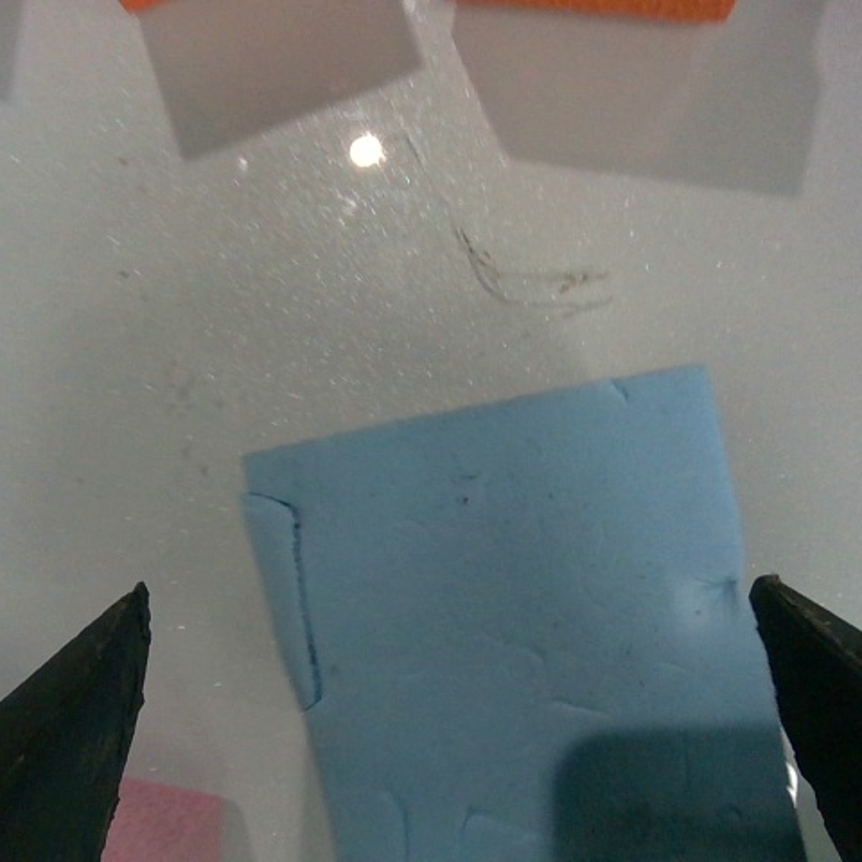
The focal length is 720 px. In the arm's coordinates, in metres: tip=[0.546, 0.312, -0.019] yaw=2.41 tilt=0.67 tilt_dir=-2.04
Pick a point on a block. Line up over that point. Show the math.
Block: pixel (514, 629)
Going straight down, the gripper lands at: (414, 600)
Gap right in the picture ≈ 0.013 m
Gap up in the picture ≈ -0.002 m
Picture right, in the arm's axes = (cos(yaw), sin(yaw)) = (cos(2.41), sin(2.41)) = (-0.744, 0.668)
Picture up, in the arm's axes = (-sin(yaw), cos(yaw)) = (-0.668, -0.744)
Move = gap right · picture right + gap up · picture up = 0.013 · (-0.744, 0.668) + (-0.002) · (-0.668, -0.744) = (-0.008, 0.010) m
Goal = tip + move = (0.546, 0.312) + (-0.008, 0.010) = (0.538, 0.322) m
Distance to move = √((-0.008)² + 0.010²) = 0.013 m
Already lined up (within 0.02 m)? 0.013 < 0.02, so yes
